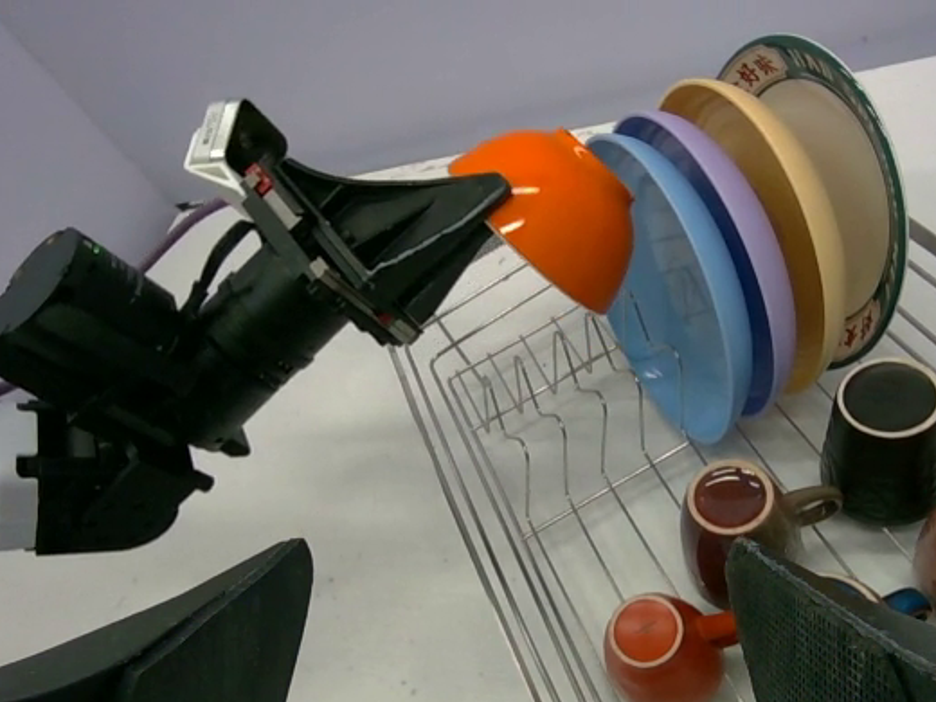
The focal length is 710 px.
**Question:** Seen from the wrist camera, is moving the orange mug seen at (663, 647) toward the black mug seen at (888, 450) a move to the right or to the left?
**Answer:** right

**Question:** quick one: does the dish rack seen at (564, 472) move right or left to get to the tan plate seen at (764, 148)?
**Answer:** right

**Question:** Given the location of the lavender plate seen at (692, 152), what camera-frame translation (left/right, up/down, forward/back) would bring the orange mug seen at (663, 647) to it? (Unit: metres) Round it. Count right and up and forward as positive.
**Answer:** [0.01, 0.25, 0.00]

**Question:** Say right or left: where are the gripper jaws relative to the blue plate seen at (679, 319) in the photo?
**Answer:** left

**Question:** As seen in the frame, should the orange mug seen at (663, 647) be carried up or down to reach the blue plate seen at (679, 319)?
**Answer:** up

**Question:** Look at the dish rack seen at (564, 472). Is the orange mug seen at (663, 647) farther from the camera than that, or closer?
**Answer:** closer

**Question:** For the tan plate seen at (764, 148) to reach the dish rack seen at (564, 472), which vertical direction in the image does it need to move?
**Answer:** down

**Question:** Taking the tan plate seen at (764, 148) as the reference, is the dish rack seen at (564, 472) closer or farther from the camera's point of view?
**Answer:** farther

